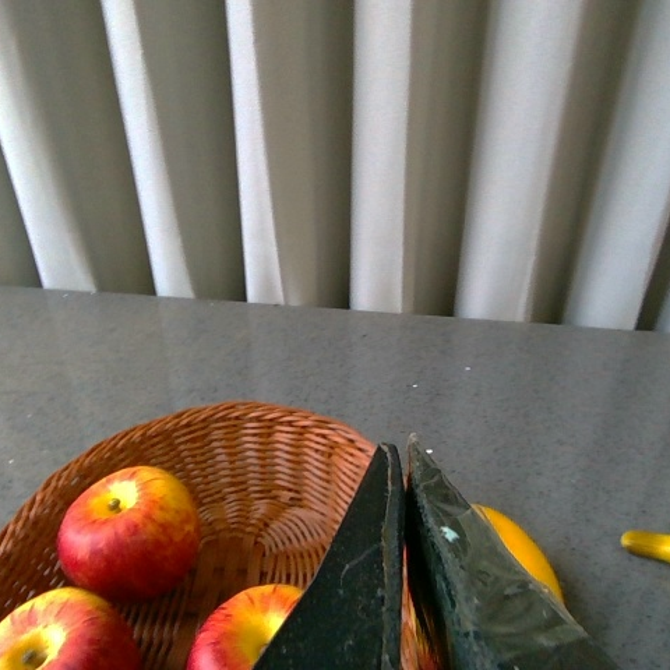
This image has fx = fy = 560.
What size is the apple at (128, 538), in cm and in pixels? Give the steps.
Physical size ≈ 7.3 cm
Edge pixels: (100, 481), (157, 594)
Size in pixels = √((157 - 100)² + (594 - 481)²) = 127 px
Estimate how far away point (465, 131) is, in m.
0.60
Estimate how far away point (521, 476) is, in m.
0.45
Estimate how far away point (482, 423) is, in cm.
50.5
